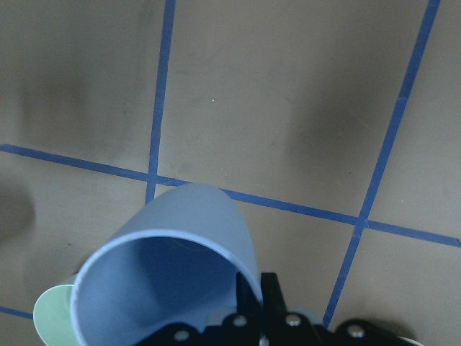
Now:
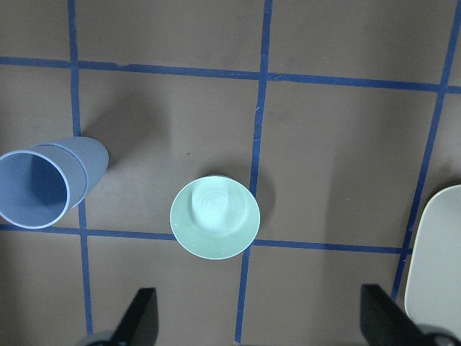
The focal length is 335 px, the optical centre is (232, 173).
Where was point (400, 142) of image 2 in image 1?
[307, 271]
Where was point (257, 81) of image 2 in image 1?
[145, 183]
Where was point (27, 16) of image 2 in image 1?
out of view
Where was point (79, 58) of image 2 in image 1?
out of view
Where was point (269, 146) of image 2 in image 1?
hidden
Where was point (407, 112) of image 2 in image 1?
[317, 241]
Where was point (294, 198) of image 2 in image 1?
hidden
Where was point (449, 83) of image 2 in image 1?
[369, 218]
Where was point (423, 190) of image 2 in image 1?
[331, 325]
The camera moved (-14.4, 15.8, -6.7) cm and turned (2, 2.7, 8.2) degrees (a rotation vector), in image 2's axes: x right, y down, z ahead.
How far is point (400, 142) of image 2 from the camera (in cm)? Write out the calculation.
Same point in image 1: (307, 271)
Lens distortion: small
Without the rotation = (307, 271) rotated by (-2, -2.7, -8.2) degrees = (305, 272)
Disparity in y = 272 - 142 = 130 px
Pixels from centre = 272 - 173 = 99 px
Depth = (focal length * move down - pixels from centre * move ahead) / disparity = (335 * 15.8 - 99 * (-6.7)) / 130 = (5293 - (-663.3)) / 130 = 5956.3 / 130 = 45.8 cm
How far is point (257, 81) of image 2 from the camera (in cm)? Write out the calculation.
Same point in image 1: (145, 183)
Lens distortion: small
Without the rotation = (145, 183) rotated by (-2, -2.7, -8.2) degrees = (131, 209)
Disparity in y = 209 - 81 = 128 px
Pixels from centre = 209 - 173 = 36 px
Depth = (focal length * move down - pixels from centre * move ahead) / disparity = (335 * 15.8 - 36 * (-6.7)) / 128 = (5293 - (-241.2)) / 128 = 5534.2 / 128 = 43.2 cm
